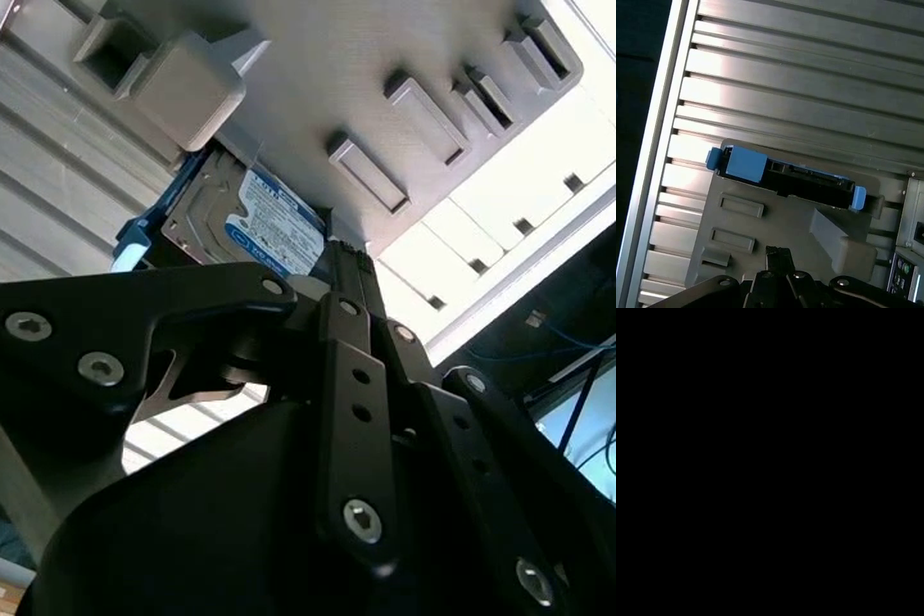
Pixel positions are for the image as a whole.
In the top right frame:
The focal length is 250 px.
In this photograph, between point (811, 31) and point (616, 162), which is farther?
point (616, 162)

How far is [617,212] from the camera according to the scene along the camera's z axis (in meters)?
1.159

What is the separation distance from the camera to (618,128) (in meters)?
1.164

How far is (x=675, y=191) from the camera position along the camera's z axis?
1.107 feet

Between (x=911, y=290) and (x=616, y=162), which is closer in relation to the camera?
(x=911, y=290)

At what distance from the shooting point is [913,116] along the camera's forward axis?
0.349m

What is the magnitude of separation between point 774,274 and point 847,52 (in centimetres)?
32.1

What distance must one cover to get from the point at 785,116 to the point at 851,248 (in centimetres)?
19.7

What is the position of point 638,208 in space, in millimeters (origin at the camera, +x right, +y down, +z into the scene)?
(-177, 73, 333)

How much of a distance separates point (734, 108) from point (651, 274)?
0.250 m

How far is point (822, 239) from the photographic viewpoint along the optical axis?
0.273 meters

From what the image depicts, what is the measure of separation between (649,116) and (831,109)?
0.809ft

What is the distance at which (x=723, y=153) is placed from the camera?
0.620 ft

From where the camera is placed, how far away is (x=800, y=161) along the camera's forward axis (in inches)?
13.48

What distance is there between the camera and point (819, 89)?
1.135ft

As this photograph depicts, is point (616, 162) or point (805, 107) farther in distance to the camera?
point (616, 162)

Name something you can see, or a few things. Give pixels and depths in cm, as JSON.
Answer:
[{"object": "disk", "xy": [788, 180], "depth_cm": 18.4}, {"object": "grey post", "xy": [839, 240], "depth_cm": 20.8}, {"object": "ribbed metal table", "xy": [815, 78], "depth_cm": 34.6}]

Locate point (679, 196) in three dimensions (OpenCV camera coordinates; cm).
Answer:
(-12.1, 5.7, 33.7)
